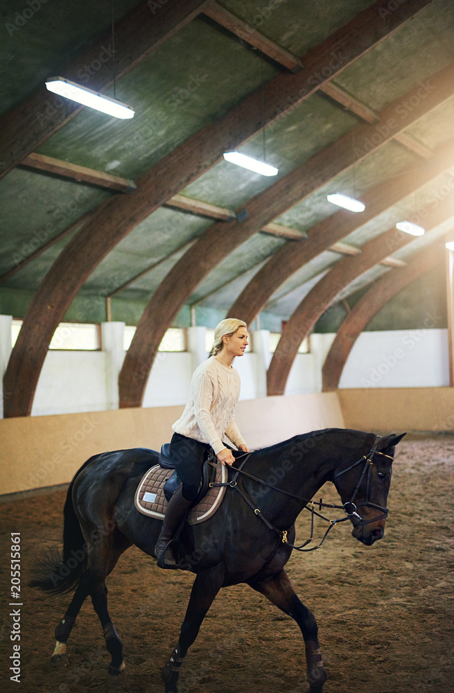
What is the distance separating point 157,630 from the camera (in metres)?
3.93

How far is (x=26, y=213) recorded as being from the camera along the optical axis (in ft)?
26.4

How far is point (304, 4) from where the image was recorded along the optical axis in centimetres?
659

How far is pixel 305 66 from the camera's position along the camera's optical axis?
7.51 m

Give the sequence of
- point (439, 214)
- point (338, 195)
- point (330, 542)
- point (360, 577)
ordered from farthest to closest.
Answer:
1. point (439, 214)
2. point (338, 195)
3. point (330, 542)
4. point (360, 577)

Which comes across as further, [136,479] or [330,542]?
[330,542]

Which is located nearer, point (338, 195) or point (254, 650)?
point (254, 650)

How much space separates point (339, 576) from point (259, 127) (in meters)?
5.64

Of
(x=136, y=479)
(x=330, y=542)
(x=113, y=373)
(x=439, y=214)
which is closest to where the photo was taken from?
(x=136, y=479)

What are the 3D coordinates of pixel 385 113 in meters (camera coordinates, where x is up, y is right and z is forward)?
(3.78, 2.57, 9.34)

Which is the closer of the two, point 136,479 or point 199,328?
point 136,479

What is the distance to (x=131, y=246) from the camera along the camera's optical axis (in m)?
10.2

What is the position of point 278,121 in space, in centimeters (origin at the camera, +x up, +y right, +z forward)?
(330, 75, 845)

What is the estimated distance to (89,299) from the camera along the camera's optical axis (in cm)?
1130

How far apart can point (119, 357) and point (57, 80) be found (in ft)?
23.0

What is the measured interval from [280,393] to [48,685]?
11621 mm

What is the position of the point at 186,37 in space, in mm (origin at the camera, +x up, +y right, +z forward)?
(3378, -439, 6289)

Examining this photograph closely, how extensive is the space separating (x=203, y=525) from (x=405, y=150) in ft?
32.0

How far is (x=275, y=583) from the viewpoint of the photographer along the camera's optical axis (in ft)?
10.2

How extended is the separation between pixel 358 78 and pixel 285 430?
7727 mm

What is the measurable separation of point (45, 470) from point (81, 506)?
17.3 feet

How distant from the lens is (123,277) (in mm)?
11211

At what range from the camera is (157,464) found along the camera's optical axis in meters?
3.64
